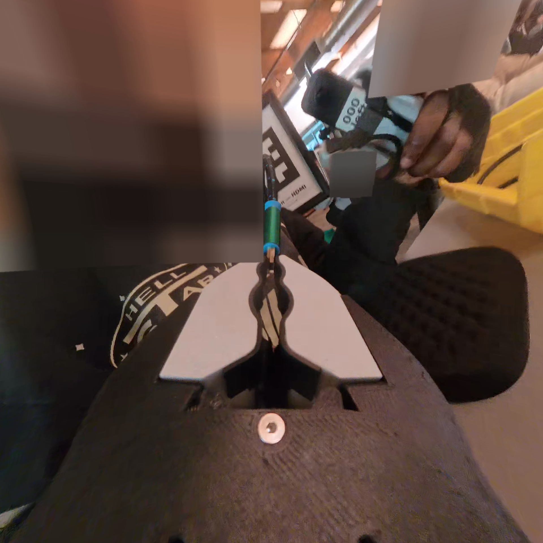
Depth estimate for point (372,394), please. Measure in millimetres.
60 mm
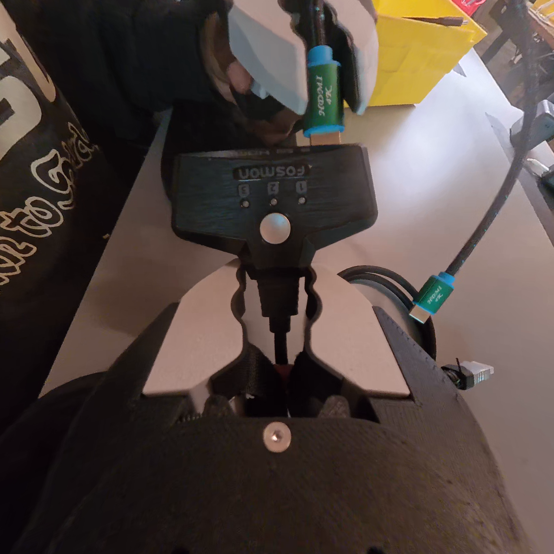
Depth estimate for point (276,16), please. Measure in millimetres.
100 mm
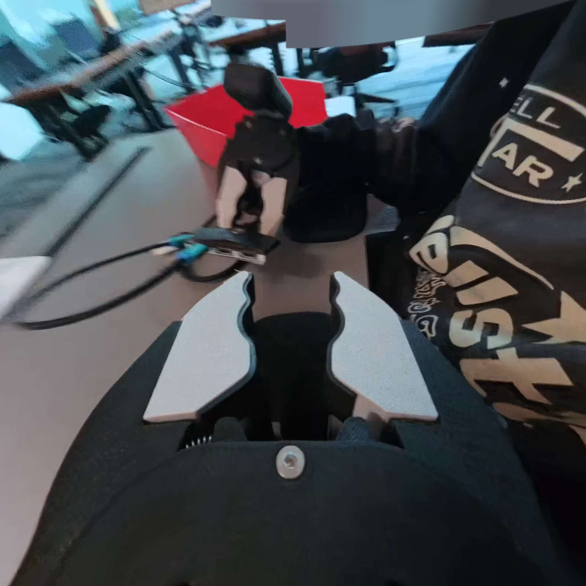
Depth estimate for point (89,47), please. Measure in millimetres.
2815 mm
